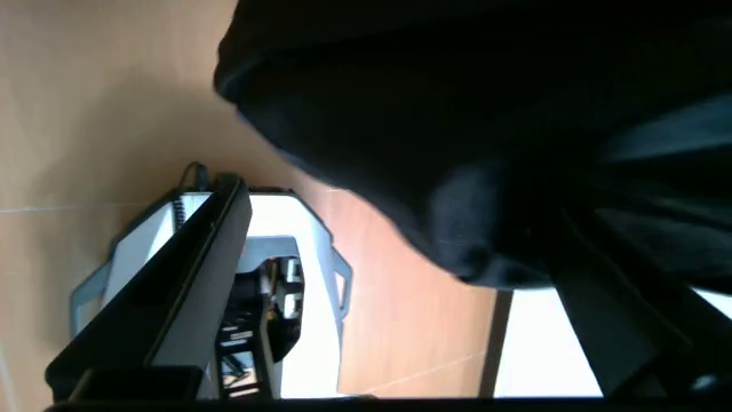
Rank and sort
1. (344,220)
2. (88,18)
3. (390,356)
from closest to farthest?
(88,18)
(344,220)
(390,356)

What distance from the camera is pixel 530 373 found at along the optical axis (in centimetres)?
154.3

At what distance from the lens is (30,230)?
87.3 cm

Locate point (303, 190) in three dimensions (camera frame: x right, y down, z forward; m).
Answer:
(-0.180, -0.050, 1.158)

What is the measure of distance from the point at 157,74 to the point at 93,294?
0.531 m

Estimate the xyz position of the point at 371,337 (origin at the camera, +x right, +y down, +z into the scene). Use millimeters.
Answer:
(34, 487, 1400)

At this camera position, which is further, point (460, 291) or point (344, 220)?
point (460, 291)

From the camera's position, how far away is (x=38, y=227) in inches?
34.57

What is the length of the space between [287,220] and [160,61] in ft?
1.649

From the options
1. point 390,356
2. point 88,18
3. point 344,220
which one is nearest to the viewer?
point 88,18

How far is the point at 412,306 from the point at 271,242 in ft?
2.517

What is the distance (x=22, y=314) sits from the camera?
894mm

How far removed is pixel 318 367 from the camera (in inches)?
39.33

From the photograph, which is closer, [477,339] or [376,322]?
[376,322]

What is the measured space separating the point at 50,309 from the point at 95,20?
701 mm

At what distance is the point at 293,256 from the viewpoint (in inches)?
38.94

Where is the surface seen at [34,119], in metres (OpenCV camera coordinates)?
(-0.732, -0.195, 0.836)

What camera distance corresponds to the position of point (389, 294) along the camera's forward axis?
4.589ft

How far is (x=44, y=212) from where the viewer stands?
2.881ft

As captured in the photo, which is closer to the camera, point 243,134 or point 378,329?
point 243,134

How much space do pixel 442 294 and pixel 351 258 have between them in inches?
18.44

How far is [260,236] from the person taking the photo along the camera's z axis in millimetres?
867

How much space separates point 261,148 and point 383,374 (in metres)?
0.995
